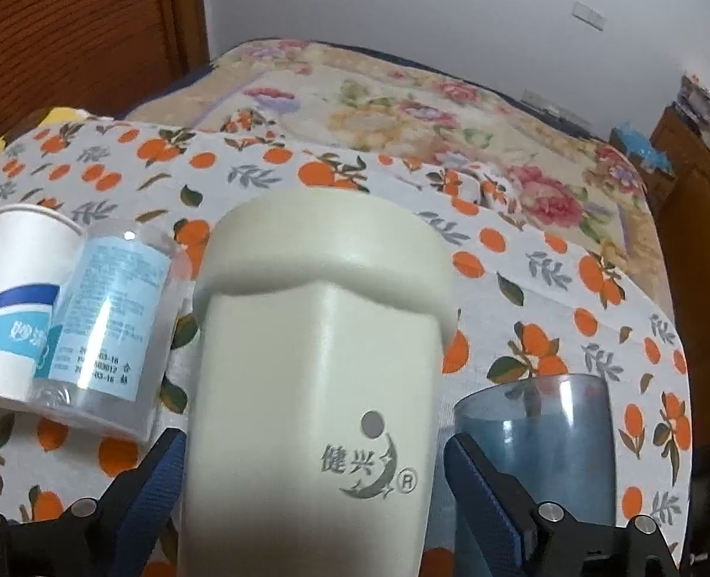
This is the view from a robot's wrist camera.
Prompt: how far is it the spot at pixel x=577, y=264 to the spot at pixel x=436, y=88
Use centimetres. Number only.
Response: 94.7

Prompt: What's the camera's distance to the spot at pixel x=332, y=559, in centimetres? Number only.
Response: 6.3

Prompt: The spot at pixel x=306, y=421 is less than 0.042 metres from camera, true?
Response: no

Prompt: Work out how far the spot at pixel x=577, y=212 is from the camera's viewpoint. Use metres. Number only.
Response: 0.733

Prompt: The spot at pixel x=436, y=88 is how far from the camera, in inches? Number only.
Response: 38.1

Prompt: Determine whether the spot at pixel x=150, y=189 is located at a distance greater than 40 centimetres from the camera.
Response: no

